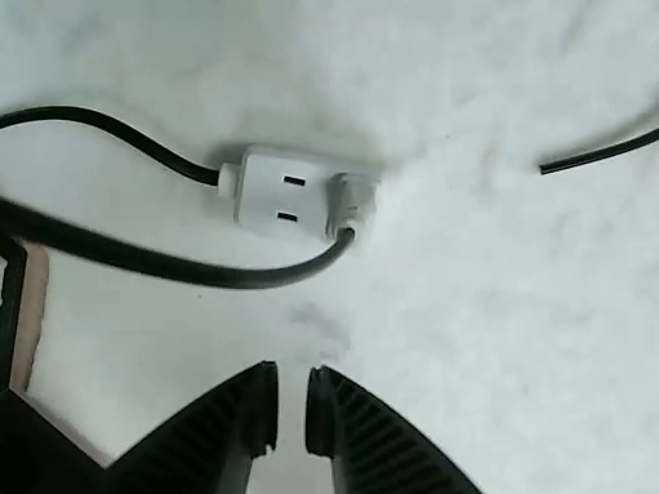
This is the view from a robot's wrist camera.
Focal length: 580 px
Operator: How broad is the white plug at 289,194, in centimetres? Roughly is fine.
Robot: 3
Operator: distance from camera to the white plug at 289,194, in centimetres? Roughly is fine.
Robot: 21
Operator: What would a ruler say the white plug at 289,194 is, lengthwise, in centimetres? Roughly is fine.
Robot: 5
